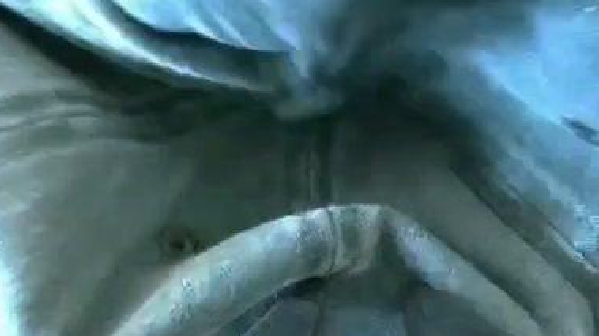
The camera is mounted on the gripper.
depth reading for the hat seen at (337, 240): 10 cm
